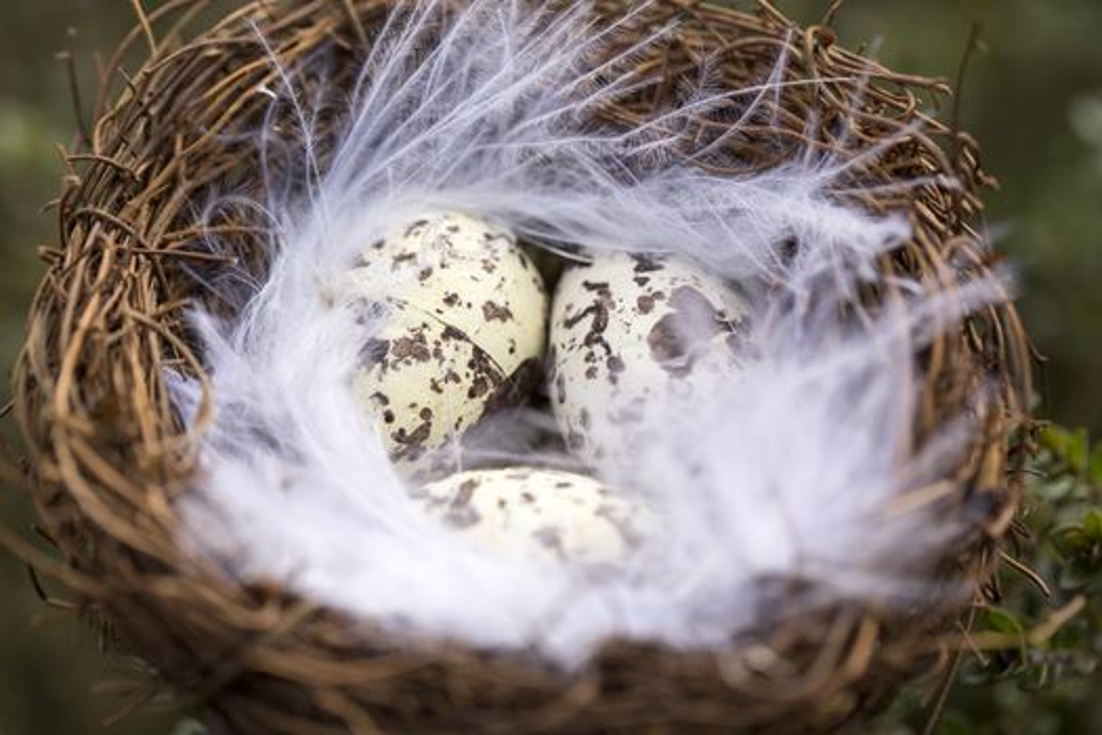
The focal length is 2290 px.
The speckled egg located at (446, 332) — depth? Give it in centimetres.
26.8 cm.
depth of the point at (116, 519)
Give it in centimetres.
22.5 cm.
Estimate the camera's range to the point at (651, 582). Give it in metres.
0.228 m.
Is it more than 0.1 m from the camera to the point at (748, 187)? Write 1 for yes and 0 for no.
1
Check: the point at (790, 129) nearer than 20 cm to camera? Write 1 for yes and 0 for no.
0
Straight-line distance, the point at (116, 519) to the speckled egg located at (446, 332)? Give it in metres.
0.055 m.
